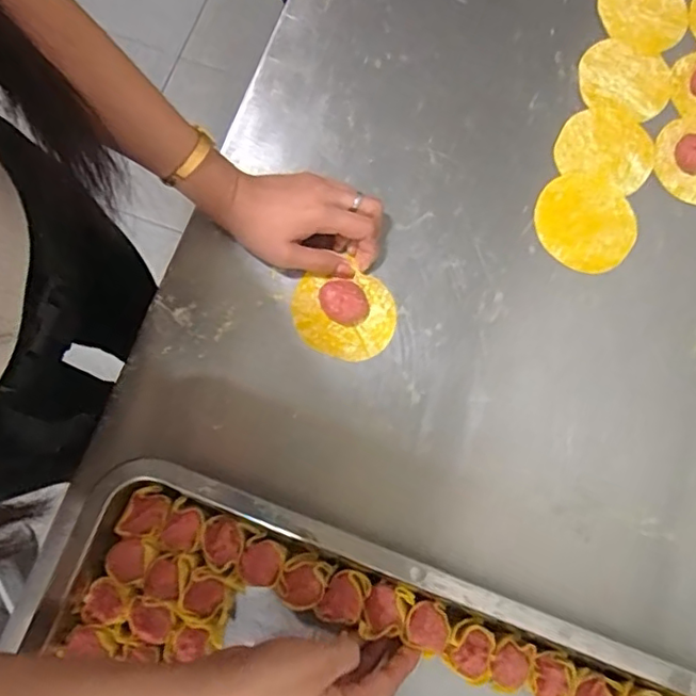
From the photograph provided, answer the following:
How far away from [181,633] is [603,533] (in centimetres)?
30.9

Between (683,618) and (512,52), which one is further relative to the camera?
(512,52)

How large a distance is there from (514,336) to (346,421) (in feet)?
0.488

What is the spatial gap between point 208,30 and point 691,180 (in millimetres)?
1427

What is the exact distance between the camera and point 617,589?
1.574ft

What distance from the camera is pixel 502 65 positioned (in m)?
0.555

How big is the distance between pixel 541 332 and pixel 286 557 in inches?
10.14

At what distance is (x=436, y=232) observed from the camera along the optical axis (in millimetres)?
520

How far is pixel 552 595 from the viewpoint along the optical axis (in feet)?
1.570

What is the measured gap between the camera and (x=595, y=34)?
0.559 m

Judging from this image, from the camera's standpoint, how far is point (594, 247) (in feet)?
1.719

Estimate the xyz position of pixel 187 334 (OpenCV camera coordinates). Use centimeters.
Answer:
(-12.7, -1.2, 50.1)

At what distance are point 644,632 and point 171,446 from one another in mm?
372

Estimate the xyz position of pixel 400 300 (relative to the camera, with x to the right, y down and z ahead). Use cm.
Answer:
(4.2, -4.0, 51.3)

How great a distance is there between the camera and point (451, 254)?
51.6cm

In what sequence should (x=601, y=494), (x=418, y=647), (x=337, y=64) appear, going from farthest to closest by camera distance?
(x=337, y=64), (x=601, y=494), (x=418, y=647)

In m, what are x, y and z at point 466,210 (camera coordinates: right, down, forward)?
(0.098, -0.115, 0.520)

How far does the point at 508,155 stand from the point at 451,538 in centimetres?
31.5

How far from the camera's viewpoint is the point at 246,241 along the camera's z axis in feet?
1.580

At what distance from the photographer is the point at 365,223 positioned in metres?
0.481

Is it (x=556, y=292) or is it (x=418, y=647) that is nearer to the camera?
(x=418, y=647)

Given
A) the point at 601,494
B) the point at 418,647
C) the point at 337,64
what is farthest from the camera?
the point at 337,64

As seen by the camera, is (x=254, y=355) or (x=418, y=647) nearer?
(x=418, y=647)
